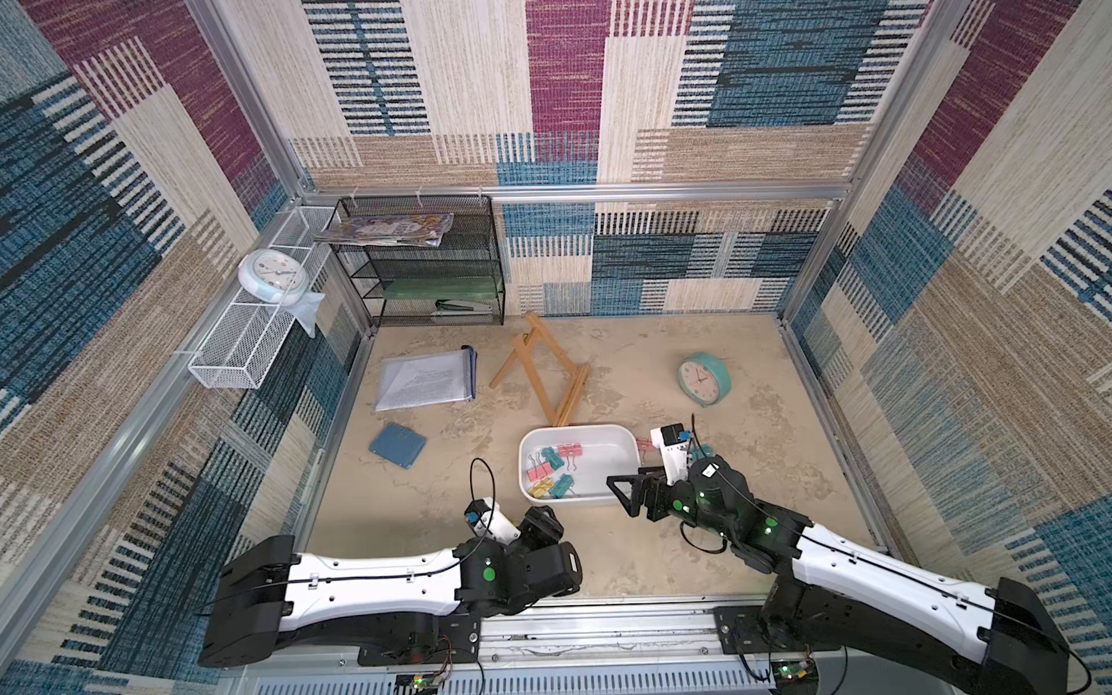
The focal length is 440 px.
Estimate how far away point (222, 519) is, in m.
0.735
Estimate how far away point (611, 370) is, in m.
1.117
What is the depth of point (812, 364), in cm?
116.3
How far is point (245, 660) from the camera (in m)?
0.425
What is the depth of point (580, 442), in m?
0.976
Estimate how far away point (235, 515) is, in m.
0.763
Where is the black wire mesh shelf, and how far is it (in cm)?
(445, 282), 115.0 cm
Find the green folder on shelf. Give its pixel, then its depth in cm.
(468, 289), 102.5 cm
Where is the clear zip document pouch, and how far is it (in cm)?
(449, 376), 108.9 cm
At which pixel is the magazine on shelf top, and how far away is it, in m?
(380, 229), 0.891 m
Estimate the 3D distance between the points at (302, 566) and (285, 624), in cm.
5.2
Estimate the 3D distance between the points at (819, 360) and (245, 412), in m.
1.284
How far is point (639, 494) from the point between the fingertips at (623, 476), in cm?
10.1
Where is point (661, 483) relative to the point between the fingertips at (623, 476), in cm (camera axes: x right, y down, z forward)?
4.3, -1.6, -10.2
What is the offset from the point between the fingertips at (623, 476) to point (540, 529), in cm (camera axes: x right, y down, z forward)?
-14.2, 5.8, -9.3
